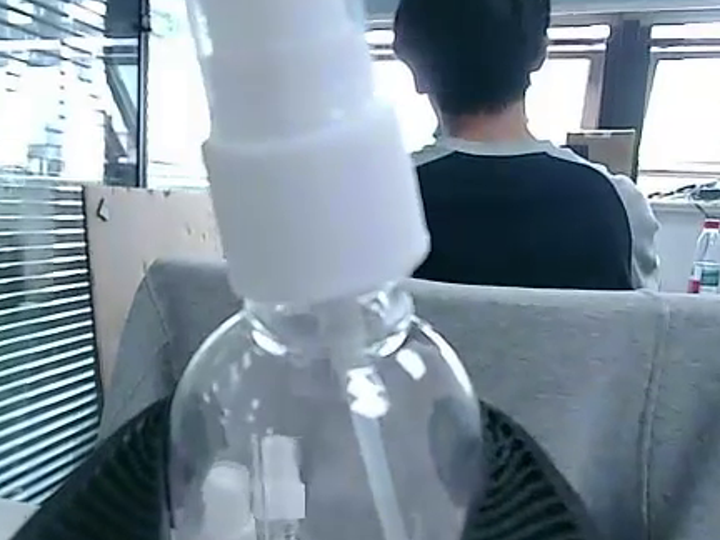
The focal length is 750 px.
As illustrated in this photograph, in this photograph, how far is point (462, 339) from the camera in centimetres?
45.3

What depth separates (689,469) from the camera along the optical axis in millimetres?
448

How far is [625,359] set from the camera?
44.1 cm

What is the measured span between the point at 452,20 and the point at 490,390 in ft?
1.599

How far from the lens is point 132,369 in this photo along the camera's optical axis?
1.776 ft

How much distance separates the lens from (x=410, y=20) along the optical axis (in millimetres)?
834

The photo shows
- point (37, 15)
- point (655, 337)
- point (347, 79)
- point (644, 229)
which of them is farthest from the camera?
point (37, 15)

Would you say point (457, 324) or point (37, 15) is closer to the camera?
point (457, 324)

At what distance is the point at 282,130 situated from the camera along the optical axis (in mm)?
80

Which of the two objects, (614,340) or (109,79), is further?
(109,79)

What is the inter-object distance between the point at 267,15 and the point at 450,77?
2.556ft

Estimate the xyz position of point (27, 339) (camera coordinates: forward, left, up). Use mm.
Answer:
(1216, 546, -114)

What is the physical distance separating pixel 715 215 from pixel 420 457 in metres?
1.985

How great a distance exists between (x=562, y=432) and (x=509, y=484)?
0.361 meters

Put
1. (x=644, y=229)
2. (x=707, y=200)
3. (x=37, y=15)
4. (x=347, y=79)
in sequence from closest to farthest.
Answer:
(x=347, y=79) < (x=644, y=229) < (x=37, y=15) < (x=707, y=200)

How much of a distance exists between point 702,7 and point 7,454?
1840mm

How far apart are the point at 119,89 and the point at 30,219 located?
314 mm

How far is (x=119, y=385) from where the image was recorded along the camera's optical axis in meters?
0.542

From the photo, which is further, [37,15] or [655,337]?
[37,15]

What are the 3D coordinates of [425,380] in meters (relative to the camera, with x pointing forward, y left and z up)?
(0.099, -0.009, -0.015)

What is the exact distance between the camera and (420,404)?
9.8 centimetres

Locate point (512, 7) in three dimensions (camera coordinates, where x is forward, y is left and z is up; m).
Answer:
(0.803, -0.158, 0.272)

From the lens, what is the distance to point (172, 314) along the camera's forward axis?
53.4 cm
